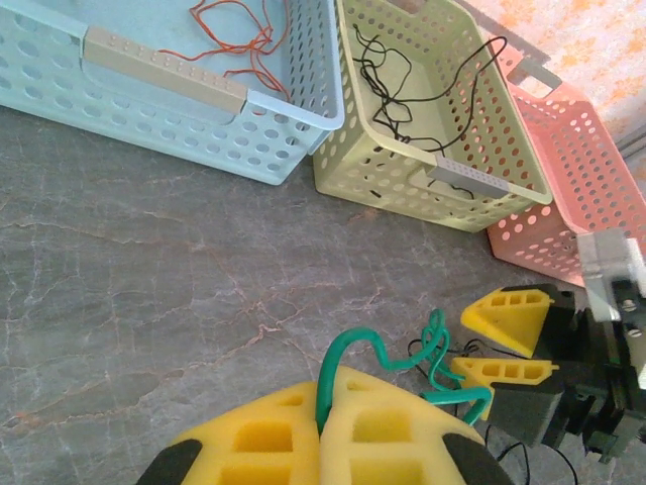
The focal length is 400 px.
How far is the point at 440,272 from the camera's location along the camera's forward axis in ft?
1.18

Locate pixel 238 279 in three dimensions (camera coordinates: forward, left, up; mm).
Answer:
(258, 52, -23)

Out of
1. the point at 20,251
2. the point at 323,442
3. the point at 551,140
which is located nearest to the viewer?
the point at 323,442

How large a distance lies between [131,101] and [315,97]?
0.414 ft

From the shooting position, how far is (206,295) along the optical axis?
0.24 metres

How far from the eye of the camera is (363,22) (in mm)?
479

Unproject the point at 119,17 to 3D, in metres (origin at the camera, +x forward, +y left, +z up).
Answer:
(0.309, 0.156, 0.177)

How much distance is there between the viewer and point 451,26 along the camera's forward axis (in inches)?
19.36

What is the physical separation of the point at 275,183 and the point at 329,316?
0.354 feet

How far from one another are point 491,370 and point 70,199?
28.0 cm

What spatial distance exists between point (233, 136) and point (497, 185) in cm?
20.6

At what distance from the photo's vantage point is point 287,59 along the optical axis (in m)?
0.38

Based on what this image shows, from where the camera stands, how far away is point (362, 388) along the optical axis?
0.08m

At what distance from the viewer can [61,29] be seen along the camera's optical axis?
17.9cm

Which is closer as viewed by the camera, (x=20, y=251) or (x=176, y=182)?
(x=20, y=251)

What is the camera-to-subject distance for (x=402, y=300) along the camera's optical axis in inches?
12.62

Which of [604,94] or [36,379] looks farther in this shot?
[604,94]

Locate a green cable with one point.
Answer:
(328, 370)
